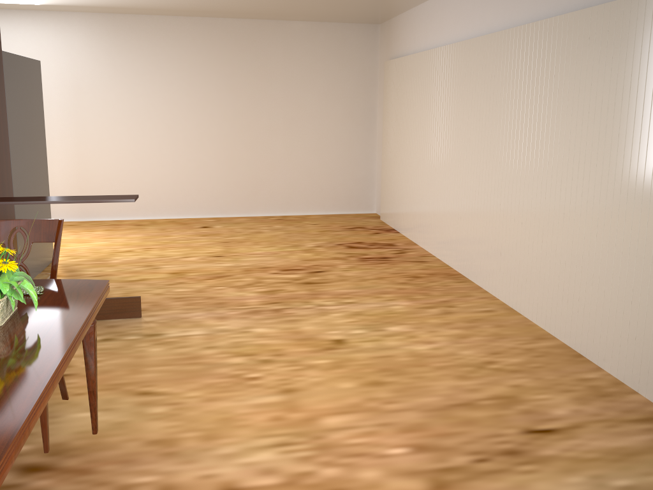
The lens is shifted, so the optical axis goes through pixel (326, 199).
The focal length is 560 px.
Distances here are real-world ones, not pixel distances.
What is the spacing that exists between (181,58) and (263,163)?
1611 millimetres

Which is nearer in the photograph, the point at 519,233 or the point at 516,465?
the point at 516,465

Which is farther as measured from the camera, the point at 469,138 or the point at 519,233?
the point at 469,138

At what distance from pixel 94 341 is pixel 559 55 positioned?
296 cm

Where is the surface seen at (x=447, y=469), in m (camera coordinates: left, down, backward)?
(-0.47, 1.05, -2.20)

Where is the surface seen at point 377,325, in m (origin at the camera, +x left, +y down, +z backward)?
(-0.33, 0.81, -3.65)

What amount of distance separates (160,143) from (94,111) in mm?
837

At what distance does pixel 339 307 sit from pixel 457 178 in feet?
5.43

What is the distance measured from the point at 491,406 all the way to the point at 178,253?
352 centimetres

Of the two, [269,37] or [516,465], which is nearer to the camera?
[516,465]

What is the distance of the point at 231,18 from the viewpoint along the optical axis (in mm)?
6861

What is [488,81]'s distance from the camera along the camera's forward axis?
4.26 m

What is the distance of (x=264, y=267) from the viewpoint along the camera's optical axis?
4958mm

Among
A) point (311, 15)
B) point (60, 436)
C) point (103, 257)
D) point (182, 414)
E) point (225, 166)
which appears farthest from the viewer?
point (225, 166)

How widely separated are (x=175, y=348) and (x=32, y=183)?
220cm

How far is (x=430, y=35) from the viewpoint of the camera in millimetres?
5573

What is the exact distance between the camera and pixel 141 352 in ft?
10.5

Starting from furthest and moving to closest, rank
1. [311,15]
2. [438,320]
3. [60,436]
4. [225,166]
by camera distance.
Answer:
[225,166] → [311,15] → [438,320] → [60,436]

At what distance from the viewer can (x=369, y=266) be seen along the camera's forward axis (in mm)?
5013

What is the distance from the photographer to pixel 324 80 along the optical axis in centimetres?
720

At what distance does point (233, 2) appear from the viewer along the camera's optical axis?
5.81 metres

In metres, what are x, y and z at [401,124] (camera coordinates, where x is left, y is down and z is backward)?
(-0.83, -0.83, -6.27)

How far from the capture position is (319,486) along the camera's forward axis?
82.3 inches
